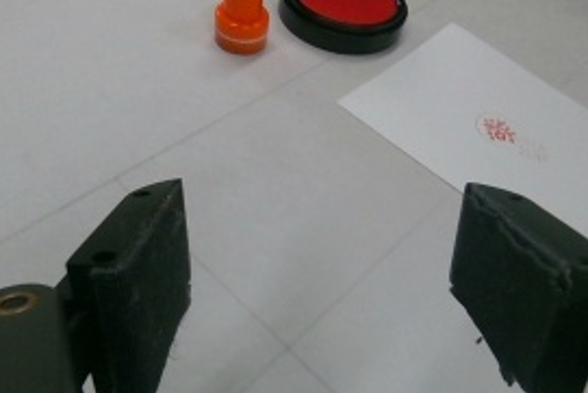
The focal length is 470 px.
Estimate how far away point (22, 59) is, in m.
0.20
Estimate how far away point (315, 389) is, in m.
0.14
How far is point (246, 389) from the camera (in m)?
0.14
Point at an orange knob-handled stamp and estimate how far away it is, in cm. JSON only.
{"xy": [235, 33], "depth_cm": 22.0}
